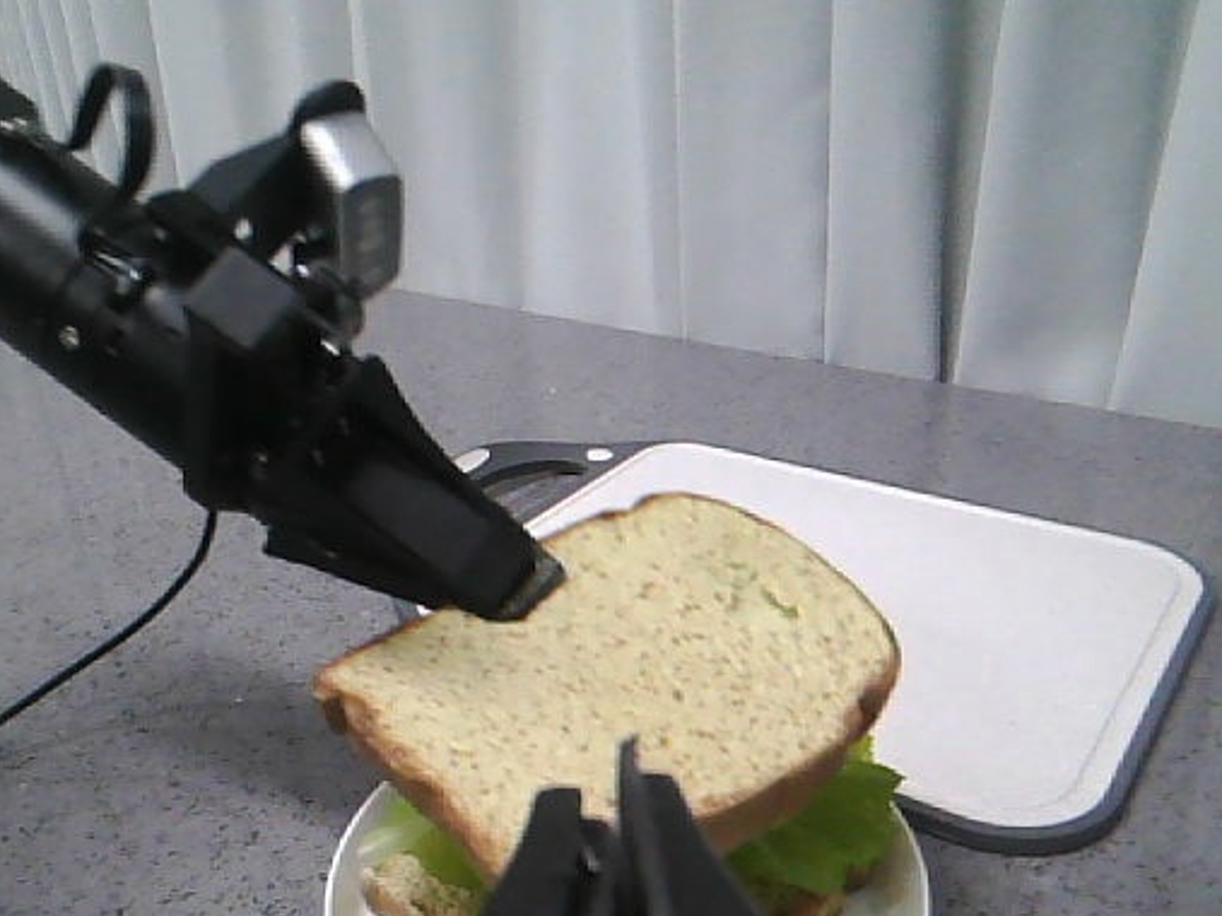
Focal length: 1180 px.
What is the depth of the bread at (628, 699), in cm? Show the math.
Real size ≈ 14.5 cm
Opposite edges: (428, 815), (844, 576)
Size in the image = √((844 - 428)² + (815 - 576)²) = 480 px
Depth = focal length × real size / size in the image = 1180 × 14.5 / 480 = 35.6 cm
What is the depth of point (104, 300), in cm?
32.0
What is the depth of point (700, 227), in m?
0.85
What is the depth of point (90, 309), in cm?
32.1
